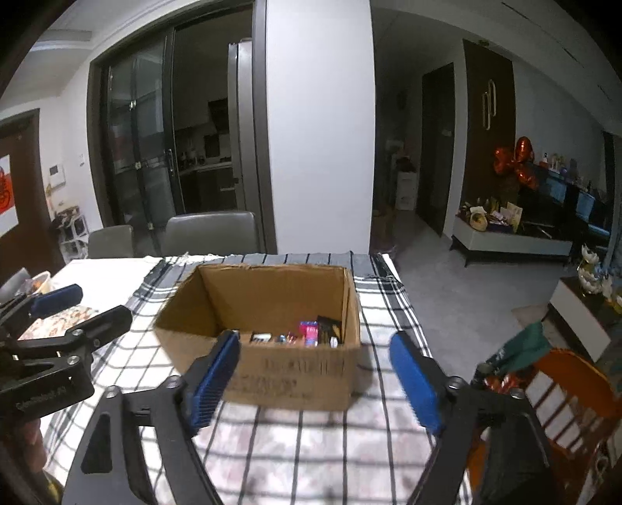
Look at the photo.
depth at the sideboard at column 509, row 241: 179 cm.
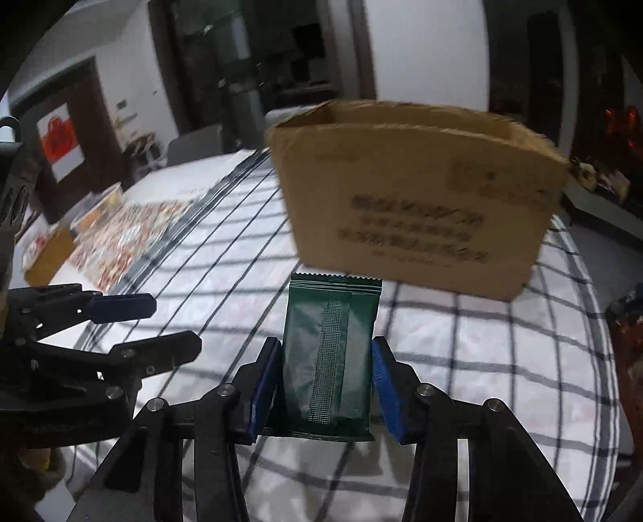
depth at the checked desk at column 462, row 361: 17 cm.
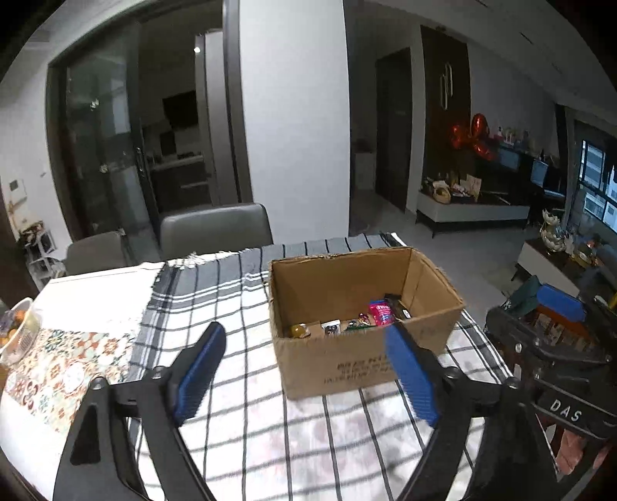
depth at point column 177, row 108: 251 cm.
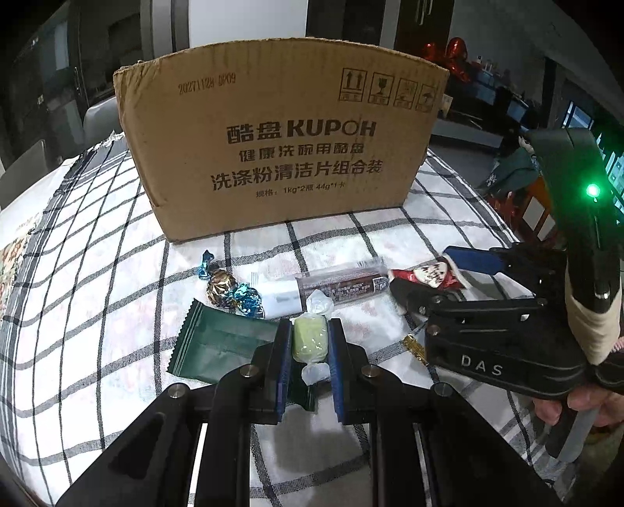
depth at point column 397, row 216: 23 cm.
